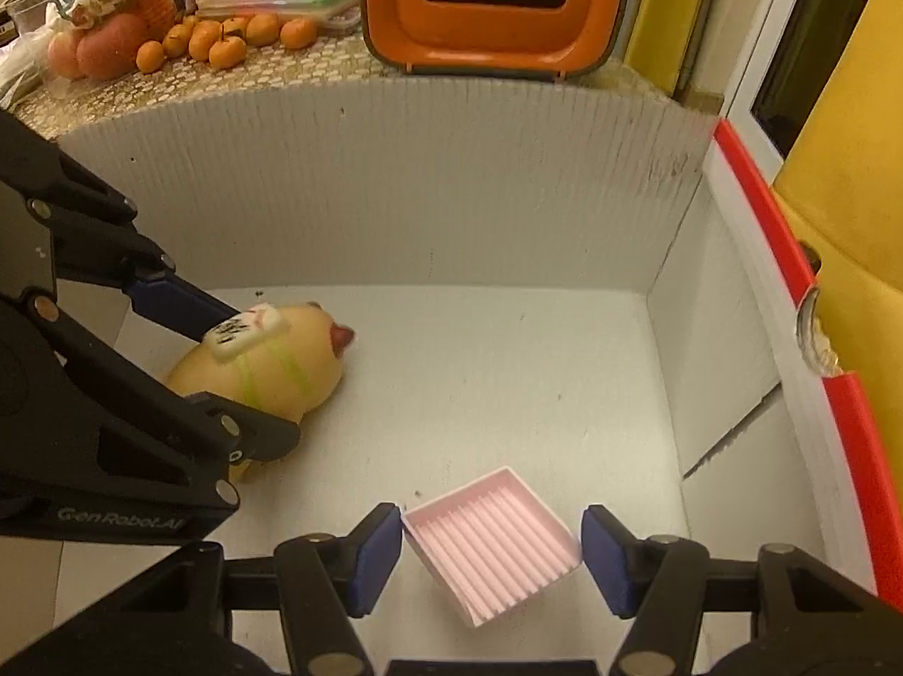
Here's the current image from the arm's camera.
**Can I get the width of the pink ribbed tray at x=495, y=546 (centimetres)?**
roughly 3.7 centimeters

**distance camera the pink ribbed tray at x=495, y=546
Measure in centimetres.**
roughly 14.1 centimeters

